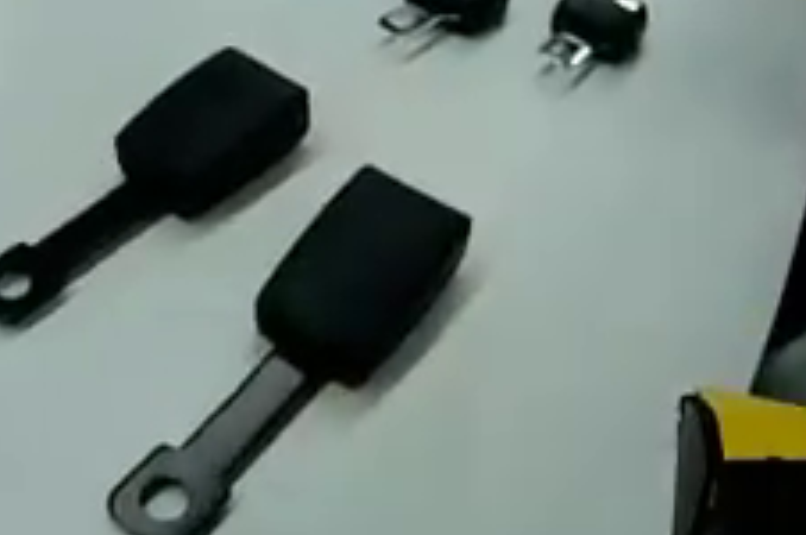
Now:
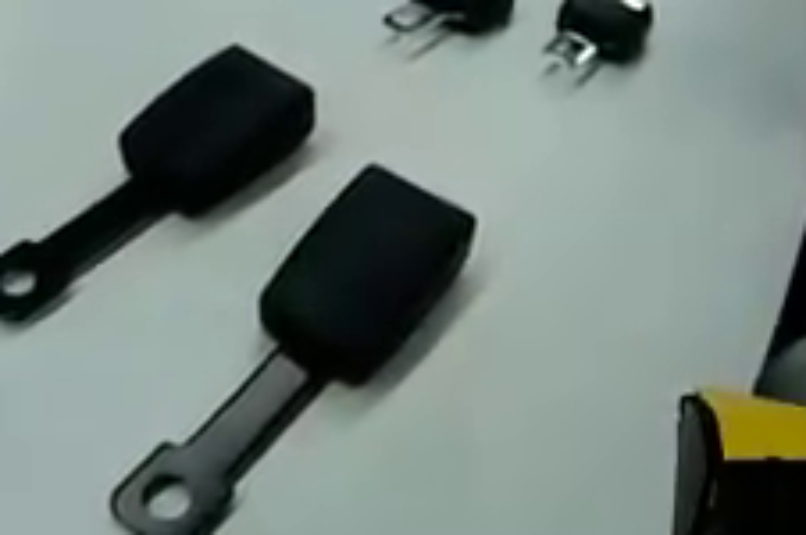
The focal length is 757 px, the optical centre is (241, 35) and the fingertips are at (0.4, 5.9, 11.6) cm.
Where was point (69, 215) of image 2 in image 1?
[65, 218]
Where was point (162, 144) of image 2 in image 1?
[157, 146]
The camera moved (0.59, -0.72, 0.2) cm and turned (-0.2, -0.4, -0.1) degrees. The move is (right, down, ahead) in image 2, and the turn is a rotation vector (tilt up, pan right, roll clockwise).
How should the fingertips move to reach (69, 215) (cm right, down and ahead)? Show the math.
Same point in image 1: (65, 218)
Lens distortion: too large to triangulate
Depth ≈ 29.1 cm
Right of the camera ≈ -6.9 cm
Down from the camera ≈ 7.2 cm
Offset = (right, down, depth) - fingertips = (-6.9, 7.2, 29.1) - (0.4, 5.9, 11.6) = (-7.3, 1.3, 17.5) cm
Would closing now pinch that exact spot? no
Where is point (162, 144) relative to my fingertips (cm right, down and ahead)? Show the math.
Same point in image 1: (157, 146)
Lens distortion: small
Without the rotation = (157, 146) rotated by (0.2, 0.4, 0.1) degrees = (162, 143)
Disparity in y = 143 - 144 = -1 px, too small to triangulate
Depth ≈ 29.3 cm
Right of the camera = (x - centre x) · depth / focal length = (162 - 241) · 29.3 / 757 = -3.1 cm
Down from the camera = (y - centre y) · depth / focal length = (144 - 35) · 29.3 / 757 = 4.2 cm
Offset = (right, down, depth) - fingertips = (-3.1, 4.2, 29.3) - (0.4, 5.9, 11.6) = (-3.5, -1.7, 17.7) cm
Would closing now pinch that exact spot? no
